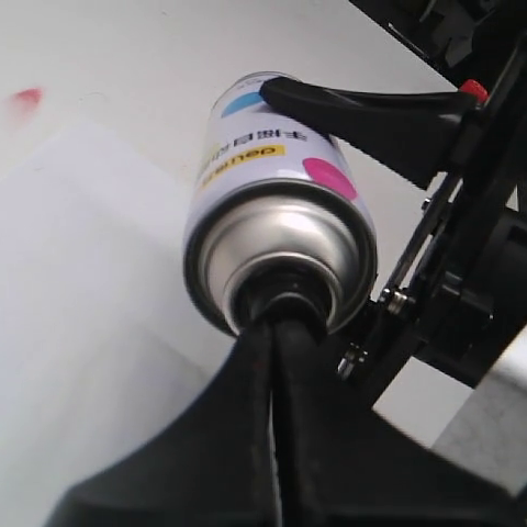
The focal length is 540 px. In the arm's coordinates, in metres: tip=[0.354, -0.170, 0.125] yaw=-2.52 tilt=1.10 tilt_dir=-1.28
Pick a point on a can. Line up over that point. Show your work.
Can: at (278, 203)
Where the gripper would land: (74, 503)
Gap right in the picture ≈ -0.001 m
Gap up in the picture ≈ 0.048 m
Picture right, in the arm's axes = (cos(yaw), sin(yaw)) = (cos(-2.52), sin(-2.52)) = (-0.813, -0.582)
Picture up, in the arm's axes = (-sin(yaw), cos(yaw)) = (0.582, -0.813)
Move = gap right × picture right + gap up × picture up = -0.001 × (-0.813, -0.582) + 0.048 × (0.582, -0.813) = (0.029, -0.038) m
New position = tip + move = (0.354, -0.170) + (0.029, -0.038) = (0.383, -0.208) m
Length of the move = √(0.029² + (-0.038)²) = 0.048 m
Lined up to begin with (within 0.02 m)? 0.048 ≥ 0.02, so no
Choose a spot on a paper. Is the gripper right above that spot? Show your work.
Paper: at (66, 345)
Where the gripper would land: (74, 503)
Gap right in the picture ≈ -0.017 m
Gap up in the picture ≈ 0.066 m
Picture right, in the arm's axes = (cos(yaw), sin(yaw)) = (cos(-2.52), sin(-2.52)) = (-0.813, -0.582)
Picture up, in the arm's axes = (-sin(yaw), cos(yaw)) = (0.582, -0.813)
Move = gap right × picture right + gap up × picture up = -0.017 × (-0.813, -0.582) + 0.066 × (0.582, -0.813) = (0.052, -0.044) m
New position = tip + move = (0.354, -0.170) + (0.052, -0.044) = (0.406, -0.214) m
Length of the move = √(0.052² + (-0.044)²) = 0.068 m
Lined up (within 0.02 m)? 0.068 ≥ 0.02, so no
